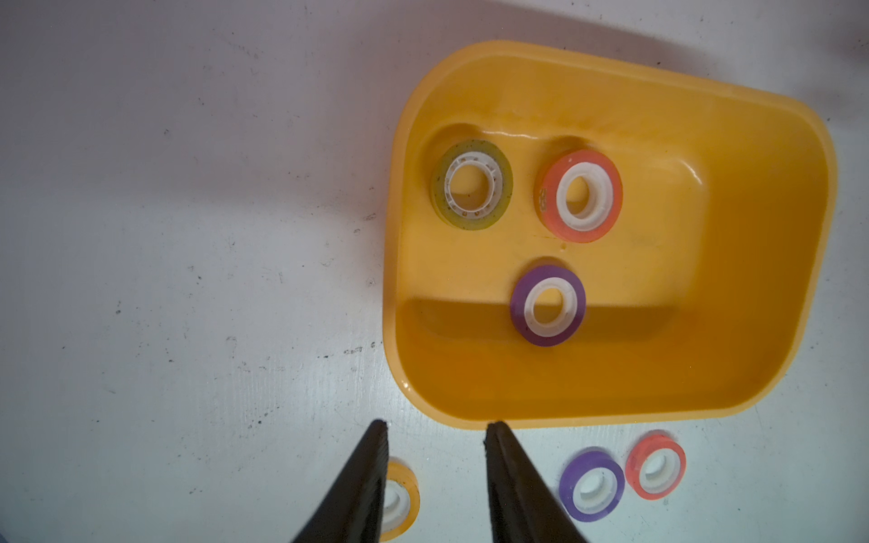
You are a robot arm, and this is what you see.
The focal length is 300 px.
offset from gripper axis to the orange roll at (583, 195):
10.0 cm to the right; 3.7 cm up.
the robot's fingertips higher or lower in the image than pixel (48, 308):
Lower.
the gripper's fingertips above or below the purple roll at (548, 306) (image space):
Below.
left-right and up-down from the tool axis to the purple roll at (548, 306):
8.1 cm to the right; 3.2 cm down.
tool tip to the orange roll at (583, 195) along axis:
14.1 cm.
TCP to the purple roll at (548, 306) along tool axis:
11.9 cm.
